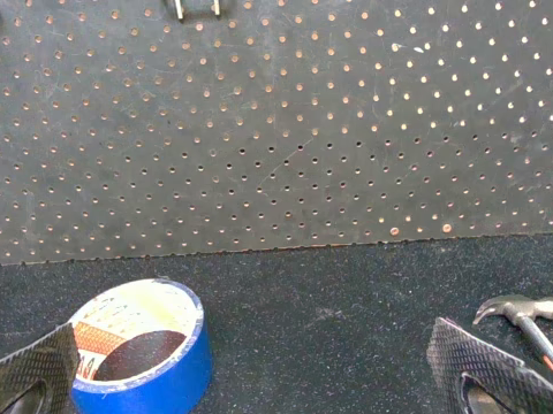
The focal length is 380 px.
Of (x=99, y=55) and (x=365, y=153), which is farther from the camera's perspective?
(x=365, y=153)

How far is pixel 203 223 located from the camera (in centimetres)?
36.0

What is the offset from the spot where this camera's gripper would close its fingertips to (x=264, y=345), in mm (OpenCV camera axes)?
(-3, 70, 176)

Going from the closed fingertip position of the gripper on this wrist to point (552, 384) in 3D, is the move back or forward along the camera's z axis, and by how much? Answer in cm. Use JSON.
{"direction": "back", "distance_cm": 3.3}

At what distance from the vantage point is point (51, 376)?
0.08m

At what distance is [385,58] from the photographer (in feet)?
1.00

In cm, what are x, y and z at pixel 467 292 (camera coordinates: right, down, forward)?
(15.5, 7.0, 31.6)

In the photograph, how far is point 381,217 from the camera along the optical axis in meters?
0.36

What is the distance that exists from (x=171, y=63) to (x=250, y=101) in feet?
0.23

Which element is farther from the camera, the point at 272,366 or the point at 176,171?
the point at 176,171

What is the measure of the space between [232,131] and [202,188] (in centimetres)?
6.0

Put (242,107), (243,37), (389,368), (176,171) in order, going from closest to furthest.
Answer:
(389,368), (243,37), (242,107), (176,171)

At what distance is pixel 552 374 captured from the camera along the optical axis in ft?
0.23

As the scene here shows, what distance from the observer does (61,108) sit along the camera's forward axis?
31.0 cm

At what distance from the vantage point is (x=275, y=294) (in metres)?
0.32

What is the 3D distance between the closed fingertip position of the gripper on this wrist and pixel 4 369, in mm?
56

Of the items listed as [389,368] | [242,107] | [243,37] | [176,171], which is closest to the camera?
[389,368]

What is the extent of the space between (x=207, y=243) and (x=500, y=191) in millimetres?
279

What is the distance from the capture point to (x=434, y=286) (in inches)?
12.73

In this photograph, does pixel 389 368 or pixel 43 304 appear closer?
pixel 389 368

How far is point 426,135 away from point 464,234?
0.11m

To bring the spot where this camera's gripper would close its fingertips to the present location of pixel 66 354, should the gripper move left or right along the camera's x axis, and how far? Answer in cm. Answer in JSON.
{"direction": "left", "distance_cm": 4.5}

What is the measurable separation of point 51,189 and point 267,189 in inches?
7.95

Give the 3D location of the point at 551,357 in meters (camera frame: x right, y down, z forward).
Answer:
(0.160, 0.088, 0.227)

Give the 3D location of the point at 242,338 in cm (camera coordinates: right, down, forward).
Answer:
(-2.6, 9.9, 28.1)

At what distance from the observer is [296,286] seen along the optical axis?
0.33 m

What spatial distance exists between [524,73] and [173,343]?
35.0 centimetres
